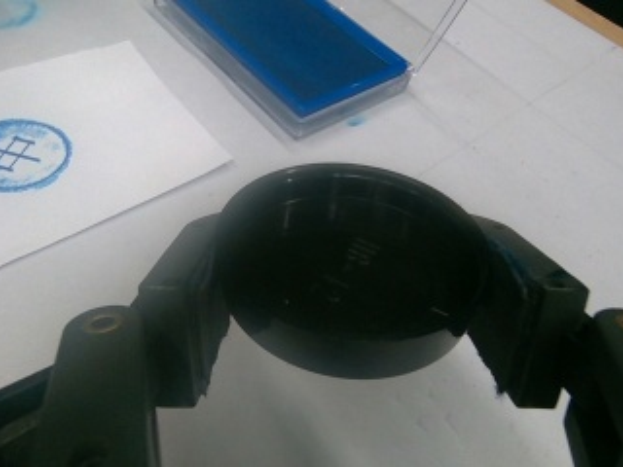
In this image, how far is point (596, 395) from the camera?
0.211ft

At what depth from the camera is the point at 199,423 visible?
0.130 metres

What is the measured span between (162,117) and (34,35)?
89 mm

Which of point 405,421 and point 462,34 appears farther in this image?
point 462,34

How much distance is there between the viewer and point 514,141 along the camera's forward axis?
0.244 metres

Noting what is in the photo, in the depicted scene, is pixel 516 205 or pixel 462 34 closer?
pixel 516 205

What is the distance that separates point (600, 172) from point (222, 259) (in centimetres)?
24.6

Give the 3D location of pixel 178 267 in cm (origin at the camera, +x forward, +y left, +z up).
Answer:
(7.5, 2.4, -0.6)

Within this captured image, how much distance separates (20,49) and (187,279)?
0.213 m

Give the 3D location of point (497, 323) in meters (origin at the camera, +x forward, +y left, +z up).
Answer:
(0.082, -0.036, -0.018)

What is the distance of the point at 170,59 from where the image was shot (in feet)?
0.746

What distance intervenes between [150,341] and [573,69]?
1.152ft

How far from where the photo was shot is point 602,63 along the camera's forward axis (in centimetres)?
32.1

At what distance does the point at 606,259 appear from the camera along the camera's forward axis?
203mm

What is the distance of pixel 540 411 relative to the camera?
0.503ft

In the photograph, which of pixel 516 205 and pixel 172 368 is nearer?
pixel 172 368

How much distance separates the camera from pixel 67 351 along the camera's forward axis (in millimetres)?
60
